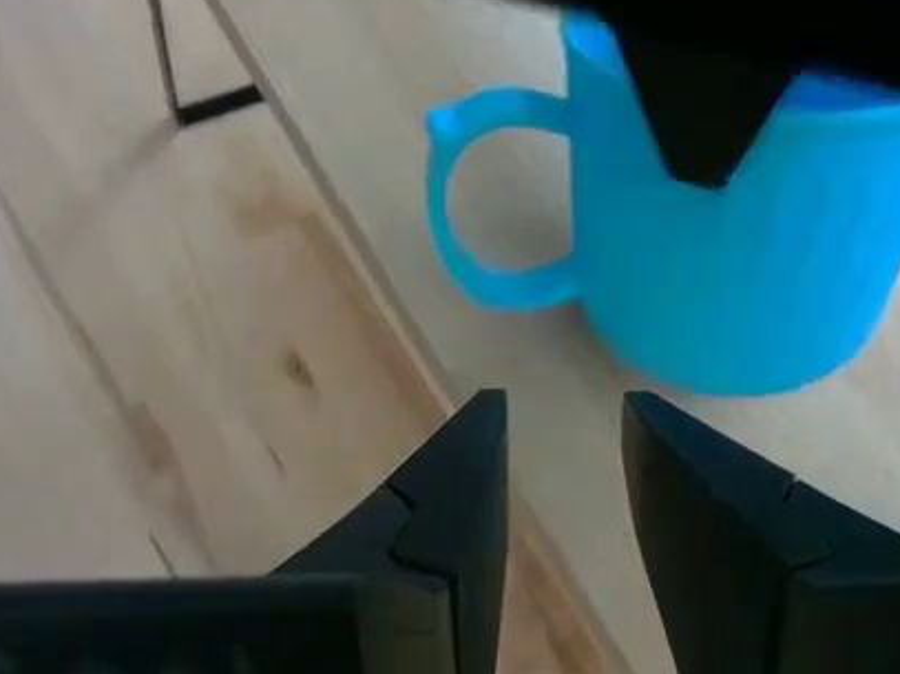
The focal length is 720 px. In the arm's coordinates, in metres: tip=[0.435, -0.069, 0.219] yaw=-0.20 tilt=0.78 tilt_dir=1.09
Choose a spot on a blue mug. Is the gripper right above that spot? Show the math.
Blue mug: at (730, 277)
Spot straight below the gripper: (399, 526)
Offset right in the picture ~ 0.040 m
Offset up in the picture ~ 0.035 m
Picture right, in the arm's axes = (cos(yaw), sin(yaw)) = (cos(-0.20), sin(-0.20)) = (0.980, -0.199)
Picture up, in the arm's axes = (-sin(yaw), cos(yaw)) = (0.199, 0.980)
Move = offset right * picture right + offset up * picture up = 0.040 * (0.980, -0.199) + 0.035 * (0.199, 0.980) = (0.046, 0.026) m
Target = tip + move = (0.435, -0.069) + (0.046, 0.026) = (0.481, -0.043) m
Distance to move = sqrt(0.046**2 + 0.026**2) = 0.053 m
Lined up (within 0.02 m)? 0.053 >= 0.02, so no
